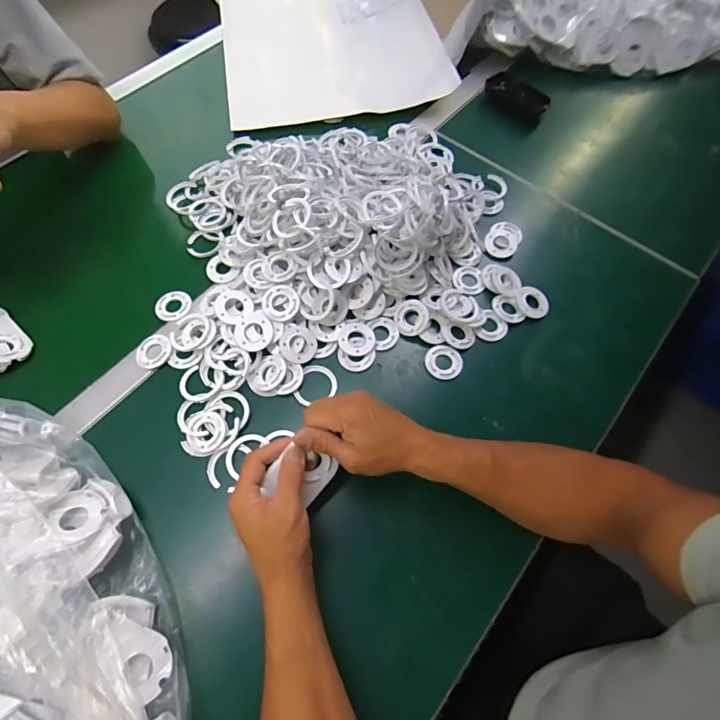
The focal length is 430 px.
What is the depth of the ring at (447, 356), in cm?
51.9
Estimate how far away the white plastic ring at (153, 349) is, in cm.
51.3
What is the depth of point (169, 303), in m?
0.539
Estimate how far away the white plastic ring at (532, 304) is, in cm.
55.2
